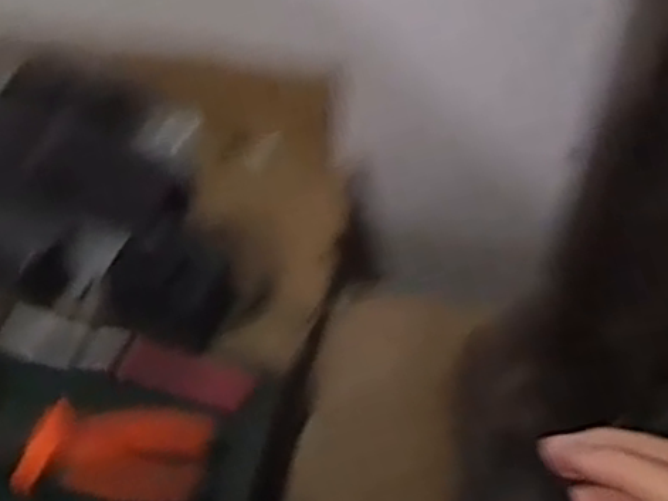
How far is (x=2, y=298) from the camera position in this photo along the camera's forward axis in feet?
2.21

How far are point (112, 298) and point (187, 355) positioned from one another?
0.222 ft

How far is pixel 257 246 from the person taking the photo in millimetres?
711

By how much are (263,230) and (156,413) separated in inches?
6.75

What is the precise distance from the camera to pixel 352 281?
74.5 cm

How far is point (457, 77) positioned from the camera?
68.4 cm

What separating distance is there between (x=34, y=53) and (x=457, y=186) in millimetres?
358

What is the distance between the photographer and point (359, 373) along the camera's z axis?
68.1 centimetres

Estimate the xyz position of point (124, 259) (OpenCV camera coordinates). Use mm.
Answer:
(-151, 6, 691)

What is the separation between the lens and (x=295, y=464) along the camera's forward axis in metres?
0.64

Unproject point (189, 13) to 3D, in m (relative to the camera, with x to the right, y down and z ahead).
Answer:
(-0.111, -0.179, 0.741)

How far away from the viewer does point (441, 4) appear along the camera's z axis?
67.1 cm

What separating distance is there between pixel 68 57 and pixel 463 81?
319 mm

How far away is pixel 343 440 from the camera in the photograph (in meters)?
0.64

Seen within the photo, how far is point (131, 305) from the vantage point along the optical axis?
2.196 ft

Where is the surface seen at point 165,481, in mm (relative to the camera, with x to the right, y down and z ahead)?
(-102, 138, 577)
